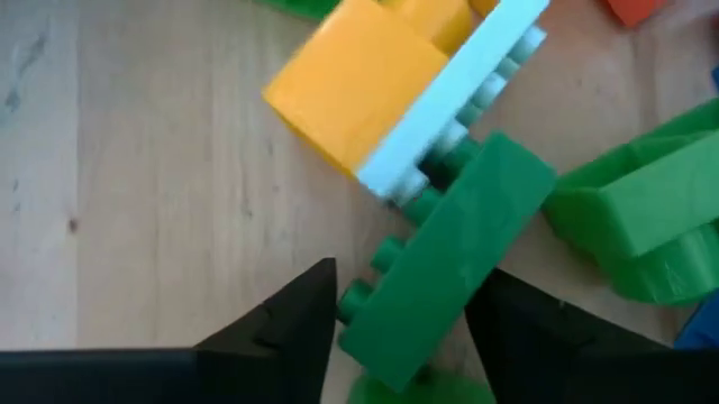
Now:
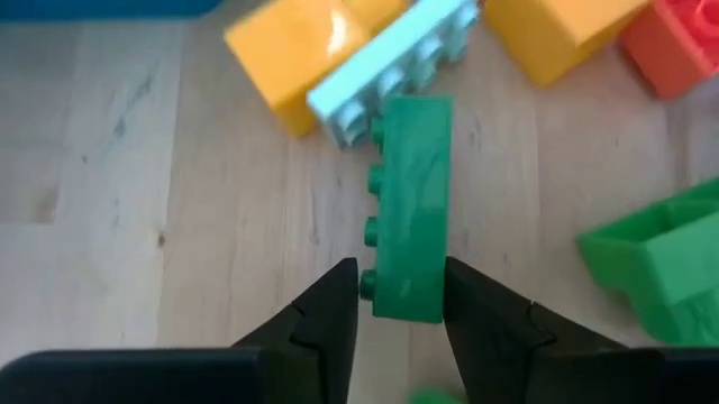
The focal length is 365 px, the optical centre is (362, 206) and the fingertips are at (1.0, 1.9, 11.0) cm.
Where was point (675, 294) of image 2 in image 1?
[641, 244]
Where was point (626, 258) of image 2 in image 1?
[587, 208]
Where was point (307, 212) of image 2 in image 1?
[236, 183]
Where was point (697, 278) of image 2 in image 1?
[662, 223]
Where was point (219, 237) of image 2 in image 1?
[139, 218]
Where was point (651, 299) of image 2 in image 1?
[616, 252]
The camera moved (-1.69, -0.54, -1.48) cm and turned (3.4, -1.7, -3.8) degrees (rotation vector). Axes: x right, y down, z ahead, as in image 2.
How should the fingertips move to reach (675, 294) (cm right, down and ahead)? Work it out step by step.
In image 1: (641, 244)
Lens distortion: small
Corrected for the turn = (641, 244) rotated by (-3.4, 1.7, 3.8) degrees = (657, 287)
Parallax in x = 657 − 675 = -18 px
Pixels from centre = 657 − 362 = 295 px
Depth = (focal length × move right − pixels from centre × move ahead) ÷ parallax = (365 × (-1.69) − 295 × (-1.48)) ÷ (-18) = (-616.85 − (-436.6)) ÷ (-18) = -180.25 ÷ (-18) = 10.0 cm
Right of the camera ≈ 8.7 cm
Down from the camera ≈ 2.5 cm
From the fingertips = (right, down, depth) − fingertips = (8.7, 2.5, 10.0) − (1.0, 1.9, 11.0) = (7.7, 0.6, -1.0) cm
Between the fingers? no
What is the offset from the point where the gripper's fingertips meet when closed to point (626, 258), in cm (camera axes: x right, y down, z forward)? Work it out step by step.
In image 1: (587, 208)
Lens distortion: small
Corrected for the turn = (587, 208) rotated by (-3.4, 1.7, 3.8) degrees = (602, 246)
Parallax in x = 602 − 626 = -24 px
Pixels from centre = 602 − 362 = 240 px
Depth = (focal length × move right − pixels from centre × move ahead) ÷ parallax = (365 × (-1.69) − 240 × (-1.48)) ÷ (-24) = (-616.85 − (-355.2)) ÷ (-24) = -261.65 ÷ (-24) = 10.9 cm
Right of the camera = (x − centre x) × depth ÷ focal length = (626 − 362) × 10.9 ÷ 365 = 7.9 cm
Down from the camera = (y − centre y) × depth ÷ focal length = (258 − 206) × 10.9 ÷ 365 = 1.6 cm
From the fingertips = (right, down, depth) − fingertips = (7.9, 1.6, 10.9) − (1.0, 1.9, 11.0) = (6.9, -0.3, -0.1) cm
Between the fingers? no
